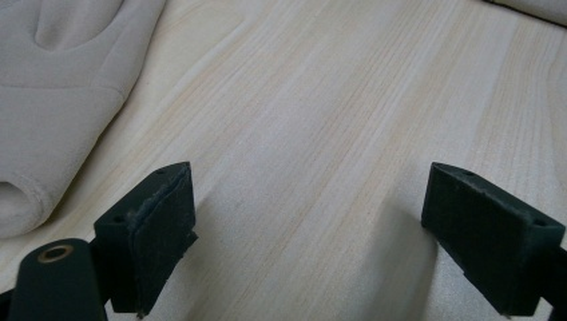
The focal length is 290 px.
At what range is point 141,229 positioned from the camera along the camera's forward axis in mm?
61

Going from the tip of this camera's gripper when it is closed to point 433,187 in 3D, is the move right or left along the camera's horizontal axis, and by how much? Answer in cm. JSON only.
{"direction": "right", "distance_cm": 3.4}

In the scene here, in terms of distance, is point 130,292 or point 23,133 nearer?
point 130,292

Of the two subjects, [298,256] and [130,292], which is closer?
[130,292]

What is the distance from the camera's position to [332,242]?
101 millimetres

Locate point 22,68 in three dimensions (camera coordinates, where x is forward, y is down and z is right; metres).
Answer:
(0.121, -0.039, -0.110)

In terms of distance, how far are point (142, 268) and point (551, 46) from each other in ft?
0.666

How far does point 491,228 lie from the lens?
0.066 m

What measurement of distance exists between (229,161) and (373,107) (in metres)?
0.067

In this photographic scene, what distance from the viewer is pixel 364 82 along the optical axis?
5.29 inches

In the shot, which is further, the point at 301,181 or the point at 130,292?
the point at 301,181

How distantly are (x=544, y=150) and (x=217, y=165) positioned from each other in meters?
0.133

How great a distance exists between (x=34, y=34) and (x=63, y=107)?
48mm

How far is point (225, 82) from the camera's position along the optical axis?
0.439 feet

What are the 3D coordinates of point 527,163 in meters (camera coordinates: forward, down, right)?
(0.115, 0.001, 0.098)

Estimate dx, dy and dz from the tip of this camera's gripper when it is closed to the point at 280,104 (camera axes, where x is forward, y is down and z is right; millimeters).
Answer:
(14, -32, -11)

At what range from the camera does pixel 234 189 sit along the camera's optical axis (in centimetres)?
11.0

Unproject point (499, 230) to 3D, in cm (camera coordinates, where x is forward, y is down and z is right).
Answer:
(6.4, 1.6, 4.8)

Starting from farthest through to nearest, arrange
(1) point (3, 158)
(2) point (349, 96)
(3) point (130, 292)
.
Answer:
(2) point (349, 96) → (1) point (3, 158) → (3) point (130, 292)

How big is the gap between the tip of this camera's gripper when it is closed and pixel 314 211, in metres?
0.014

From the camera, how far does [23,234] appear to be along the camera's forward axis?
101 millimetres

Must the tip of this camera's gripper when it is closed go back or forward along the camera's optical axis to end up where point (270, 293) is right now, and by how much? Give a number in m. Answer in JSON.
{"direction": "back", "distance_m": 0.020}

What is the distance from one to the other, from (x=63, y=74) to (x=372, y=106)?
0.133 m

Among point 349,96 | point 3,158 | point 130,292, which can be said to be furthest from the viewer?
point 349,96

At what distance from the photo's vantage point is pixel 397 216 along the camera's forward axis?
0.345 feet

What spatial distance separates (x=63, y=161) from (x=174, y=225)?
58 millimetres

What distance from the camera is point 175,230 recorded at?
76mm
